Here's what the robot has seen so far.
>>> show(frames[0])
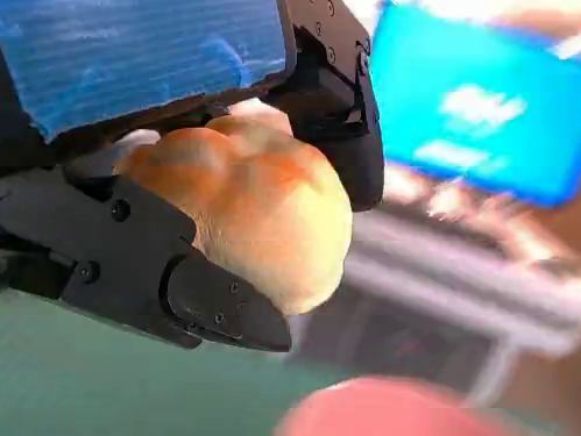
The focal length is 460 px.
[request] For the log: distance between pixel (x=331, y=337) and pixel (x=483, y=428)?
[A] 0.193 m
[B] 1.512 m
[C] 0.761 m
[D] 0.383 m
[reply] C
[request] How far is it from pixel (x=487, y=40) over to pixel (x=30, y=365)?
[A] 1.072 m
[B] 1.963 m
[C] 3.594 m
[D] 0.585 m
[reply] A
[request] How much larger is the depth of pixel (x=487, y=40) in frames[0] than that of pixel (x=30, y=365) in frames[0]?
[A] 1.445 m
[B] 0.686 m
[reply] B
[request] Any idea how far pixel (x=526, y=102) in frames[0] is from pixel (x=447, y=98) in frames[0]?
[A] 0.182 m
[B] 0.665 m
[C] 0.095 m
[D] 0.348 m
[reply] A
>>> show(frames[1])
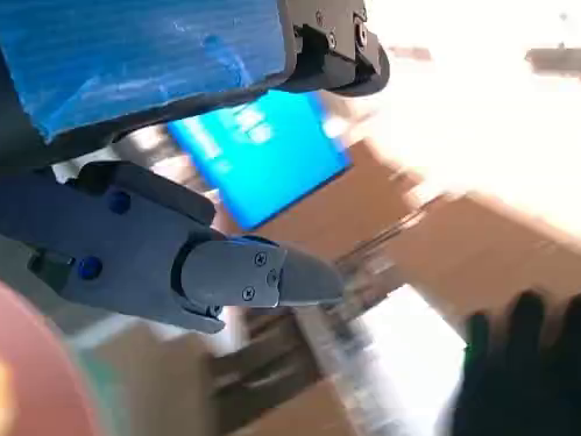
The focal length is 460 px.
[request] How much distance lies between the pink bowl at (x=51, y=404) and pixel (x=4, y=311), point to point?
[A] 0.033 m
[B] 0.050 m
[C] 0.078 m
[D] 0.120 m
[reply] C
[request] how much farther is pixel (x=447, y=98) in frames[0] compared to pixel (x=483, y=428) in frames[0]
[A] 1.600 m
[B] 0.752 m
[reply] B
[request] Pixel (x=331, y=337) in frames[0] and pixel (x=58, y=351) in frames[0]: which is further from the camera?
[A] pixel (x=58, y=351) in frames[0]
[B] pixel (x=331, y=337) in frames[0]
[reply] B
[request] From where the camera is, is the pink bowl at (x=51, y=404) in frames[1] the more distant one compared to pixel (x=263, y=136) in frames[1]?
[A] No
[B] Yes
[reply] A
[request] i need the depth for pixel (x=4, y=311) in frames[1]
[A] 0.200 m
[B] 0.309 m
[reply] B
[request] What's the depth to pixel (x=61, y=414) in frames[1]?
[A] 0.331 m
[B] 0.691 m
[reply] A
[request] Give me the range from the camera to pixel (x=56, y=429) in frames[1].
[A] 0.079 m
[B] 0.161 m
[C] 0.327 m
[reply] C
